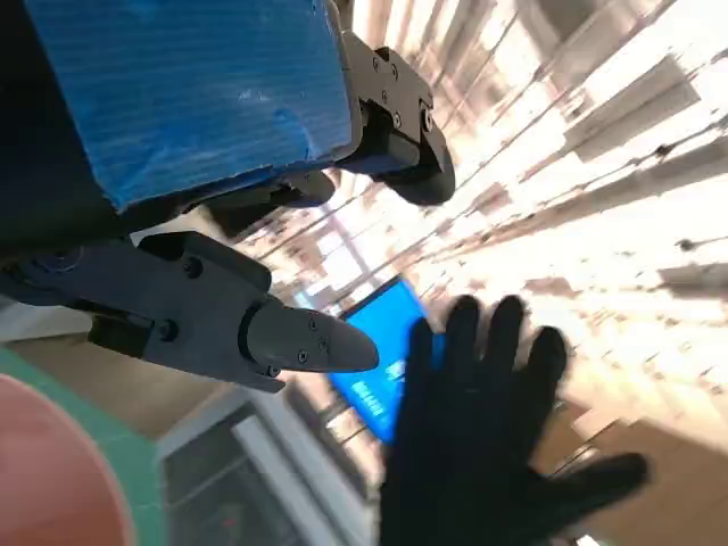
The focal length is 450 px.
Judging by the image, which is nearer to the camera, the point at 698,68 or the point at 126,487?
the point at 126,487

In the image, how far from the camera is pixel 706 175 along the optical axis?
101.62 inches

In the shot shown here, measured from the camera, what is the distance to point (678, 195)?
282.8 centimetres

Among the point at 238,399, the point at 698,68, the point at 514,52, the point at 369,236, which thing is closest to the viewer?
the point at 238,399

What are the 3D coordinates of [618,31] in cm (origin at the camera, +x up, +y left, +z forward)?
(141.6, -148.0, 255.4)

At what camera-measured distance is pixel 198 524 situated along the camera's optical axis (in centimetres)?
102.1

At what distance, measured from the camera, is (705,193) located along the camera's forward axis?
2.663 metres

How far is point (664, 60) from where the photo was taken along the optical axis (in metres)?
2.428

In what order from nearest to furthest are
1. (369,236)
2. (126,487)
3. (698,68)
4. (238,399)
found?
(126,487), (238,399), (698,68), (369,236)

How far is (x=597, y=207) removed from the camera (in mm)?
3561

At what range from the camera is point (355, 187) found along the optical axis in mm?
5413

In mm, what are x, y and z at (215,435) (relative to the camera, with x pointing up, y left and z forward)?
(-377, 348, 1053)

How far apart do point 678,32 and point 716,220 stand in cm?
113.4

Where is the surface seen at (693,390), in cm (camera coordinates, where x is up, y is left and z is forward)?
(-93.0, -267.8, 357.3)

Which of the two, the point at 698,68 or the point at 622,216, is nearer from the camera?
the point at 698,68

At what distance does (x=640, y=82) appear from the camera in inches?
103.16

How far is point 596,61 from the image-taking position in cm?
279.2

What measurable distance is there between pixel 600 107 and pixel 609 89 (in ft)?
0.529

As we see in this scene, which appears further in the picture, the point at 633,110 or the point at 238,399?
the point at 633,110

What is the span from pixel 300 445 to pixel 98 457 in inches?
31.64

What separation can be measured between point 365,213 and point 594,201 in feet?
8.640

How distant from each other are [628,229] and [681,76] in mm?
1259

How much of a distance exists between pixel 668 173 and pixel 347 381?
8.915ft
